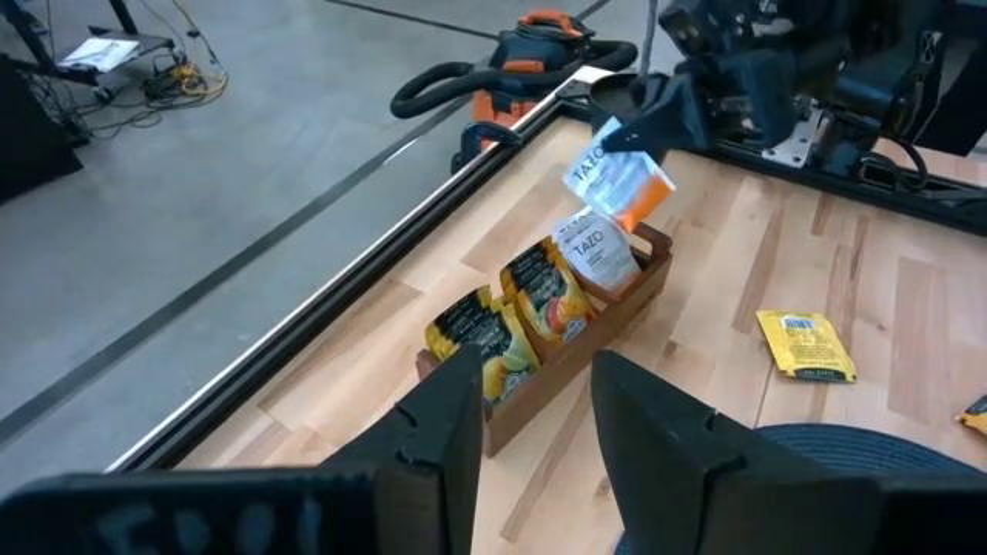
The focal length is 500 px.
The orange-and-white tea sachet near (625, 182) — depth? Answer in millimeters. A rough figure will do. Number only.
=> 406
Which way to the orange-and-white tea sachet near (625, 182) from the tool tip, left or right?
=> right
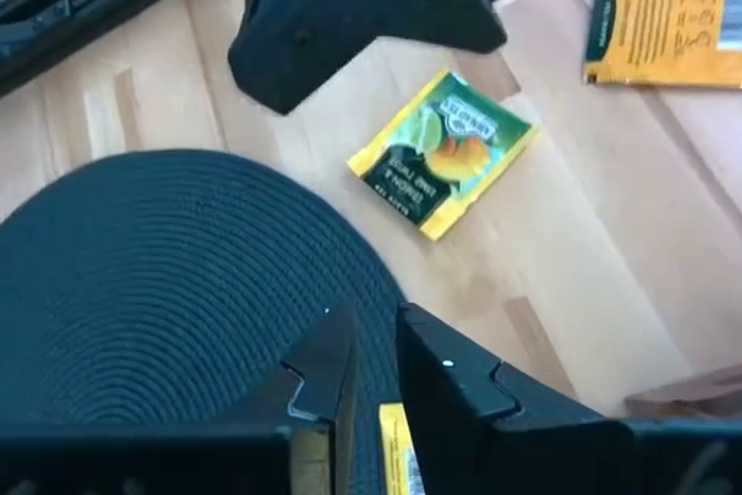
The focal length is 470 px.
The yellow sachet near (394, 456) — depth? Answer in millimeters. A rough figure will do. Number only.
=> 207
Which way to the yellow sachet near (394, 456) from the tool tip, left or right?
=> right
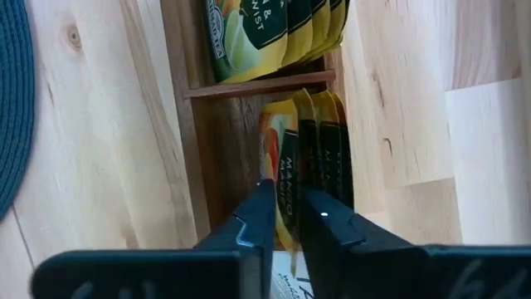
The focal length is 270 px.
The tea sachet near (286, 170) — depth? Answer in millimeters. A rough figure will do. Number only.
=> 100
